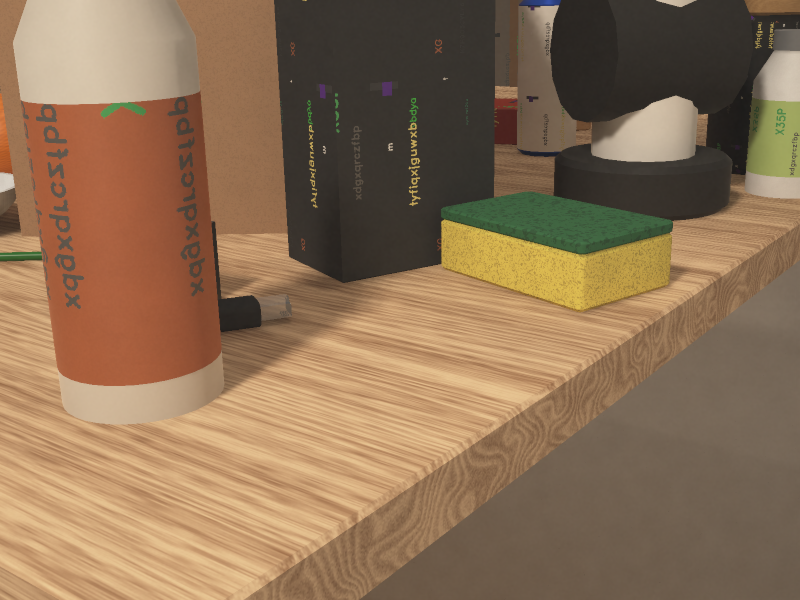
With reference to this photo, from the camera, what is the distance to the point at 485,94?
21.16 inches

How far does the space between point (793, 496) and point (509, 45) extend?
86.59 inches

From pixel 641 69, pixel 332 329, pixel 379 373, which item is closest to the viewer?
pixel 379 373

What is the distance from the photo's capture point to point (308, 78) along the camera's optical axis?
1.674 ft

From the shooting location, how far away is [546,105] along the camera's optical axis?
0.863 m

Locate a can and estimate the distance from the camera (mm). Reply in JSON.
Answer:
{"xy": [537, 86], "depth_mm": 861}

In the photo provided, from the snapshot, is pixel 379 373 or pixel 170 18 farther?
pixel 379 373

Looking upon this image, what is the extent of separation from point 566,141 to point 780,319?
6.376 ft

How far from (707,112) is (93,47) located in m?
0.471

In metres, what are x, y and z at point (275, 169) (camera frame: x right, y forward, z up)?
(-0.078, 0.616, 0.081)

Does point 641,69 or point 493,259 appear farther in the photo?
point 641,69

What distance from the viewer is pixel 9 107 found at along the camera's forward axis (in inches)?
24.07

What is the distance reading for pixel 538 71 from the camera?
85.6cm

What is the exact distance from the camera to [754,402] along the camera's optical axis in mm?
2106

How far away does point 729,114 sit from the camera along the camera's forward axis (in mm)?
769

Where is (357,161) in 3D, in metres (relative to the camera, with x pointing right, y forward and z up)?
(-0.022, 0.506, 0.071)

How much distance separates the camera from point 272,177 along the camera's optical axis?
0.618 m

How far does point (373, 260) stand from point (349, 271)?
0.050 ft
